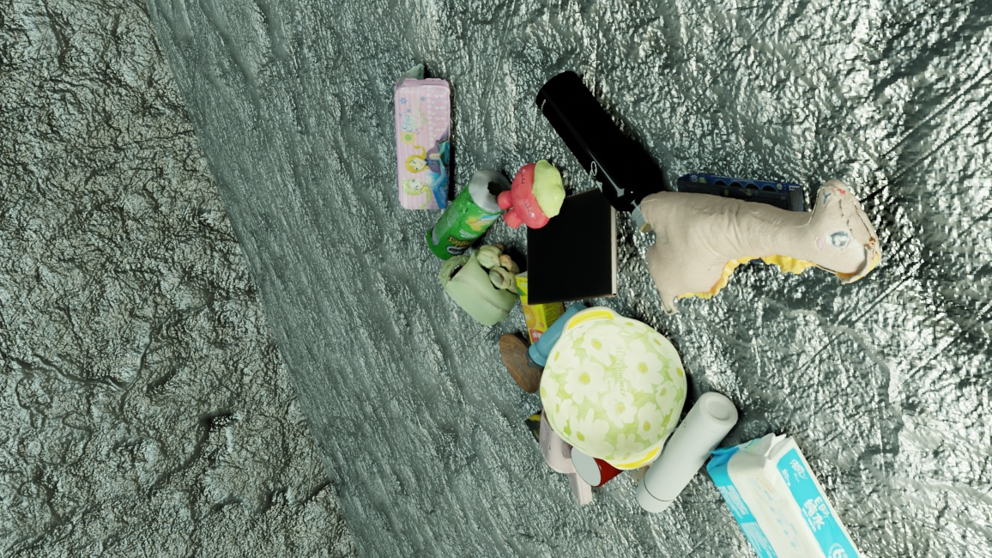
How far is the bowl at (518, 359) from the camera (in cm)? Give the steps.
Edges: (504, 333), (538, 390)
Physical size across the line of sight ≈ 11.2 cm
Apparent size = √((538 - 504)² + (390 - 333)²) = 66 px
Focal length ≈ 790 px
Distance from the camera = focal length · physical size / apparent size = 790 · 11.2 / 66 = 134.1 cm
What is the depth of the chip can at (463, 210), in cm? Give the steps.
Edges: (504, 175), (437, 257)
Physical size across the line of sight ≈ 16.8 cm
Apparent size = √((504 - 437)² + (257 - 175)²) = 106 px
Distance from the camera = focal length · physical size / apparent size = 790 · 16.8 / 106 = 125.2 cm
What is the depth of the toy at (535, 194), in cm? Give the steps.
Edges: (539, 160), (538, 229)
Physical size across the line of sight ≈ 9.6 cm
Apparent size = √((539 - 538)² + (229 - 160)²) = 69 px
Distance from the camera = focal length · physical size / apparent size = 790 · 9.6 / 69 = 109.9 cm
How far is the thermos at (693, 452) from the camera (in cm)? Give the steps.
Edges: (727, 397), (641, 507)
Physical size across the line of sight ≈ 18.2 cm
Apparent size = √((727 - 641)² + (507 - 397)²) = 140 px
Distance from the camera = focal length · physical size / apparent size = 790 · 18.2 / 140 = 102.7 cm
